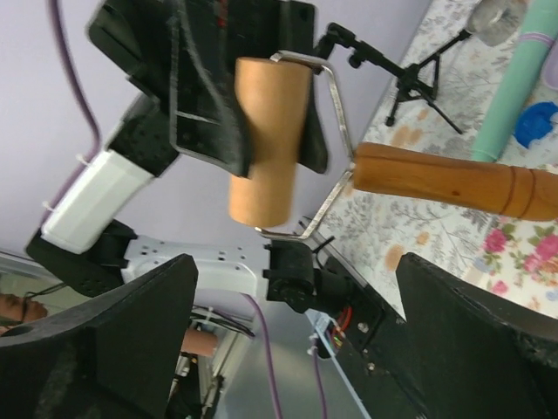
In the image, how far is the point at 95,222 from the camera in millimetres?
447

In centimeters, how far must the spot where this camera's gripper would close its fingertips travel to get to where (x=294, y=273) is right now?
37.9

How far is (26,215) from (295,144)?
2.355 ft

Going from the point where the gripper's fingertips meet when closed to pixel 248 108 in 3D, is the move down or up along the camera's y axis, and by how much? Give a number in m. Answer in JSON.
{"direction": "up", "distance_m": 0.074}

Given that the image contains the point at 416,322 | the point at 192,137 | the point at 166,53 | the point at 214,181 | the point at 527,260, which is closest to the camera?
the point at 416,322

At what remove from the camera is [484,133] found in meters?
0.422

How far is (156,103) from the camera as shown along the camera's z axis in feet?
1.097

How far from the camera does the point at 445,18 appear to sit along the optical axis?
0.643 m

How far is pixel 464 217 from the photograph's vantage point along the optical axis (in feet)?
1.456

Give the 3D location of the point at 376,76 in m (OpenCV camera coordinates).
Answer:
(0.215, -0.293, 0.823)

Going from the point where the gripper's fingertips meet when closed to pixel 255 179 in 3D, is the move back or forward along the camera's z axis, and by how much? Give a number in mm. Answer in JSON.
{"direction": "forward", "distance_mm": 66}

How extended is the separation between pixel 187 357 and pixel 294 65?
132.5 cm

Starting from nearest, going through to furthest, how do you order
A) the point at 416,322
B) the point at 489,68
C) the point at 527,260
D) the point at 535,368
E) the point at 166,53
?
the point at 535,368 < the point at 416,322 < the point at 166,53 < the point at 527,260 < the point at 489,68

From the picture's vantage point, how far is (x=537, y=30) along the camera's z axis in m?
0.402

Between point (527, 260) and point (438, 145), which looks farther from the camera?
point (438, 145)

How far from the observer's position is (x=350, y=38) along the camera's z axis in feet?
1.671

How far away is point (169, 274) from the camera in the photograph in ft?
0.402

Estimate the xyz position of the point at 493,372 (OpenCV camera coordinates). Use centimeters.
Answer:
(4.4, 3.3, 7.4)

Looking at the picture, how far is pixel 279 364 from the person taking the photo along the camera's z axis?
2.371ft

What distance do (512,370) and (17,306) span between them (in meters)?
0.964

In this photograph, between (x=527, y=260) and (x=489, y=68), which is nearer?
(x=527, y=260)

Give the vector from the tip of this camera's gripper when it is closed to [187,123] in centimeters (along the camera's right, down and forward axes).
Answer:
(-6.4, -7.4, 9.4)

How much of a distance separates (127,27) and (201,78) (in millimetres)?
127

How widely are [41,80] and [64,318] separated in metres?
0.735

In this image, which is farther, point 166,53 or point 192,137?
point 166,53

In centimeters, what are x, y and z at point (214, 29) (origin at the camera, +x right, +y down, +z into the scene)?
(-3.7, -10.5, 22.1)

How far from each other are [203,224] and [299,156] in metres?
0.643
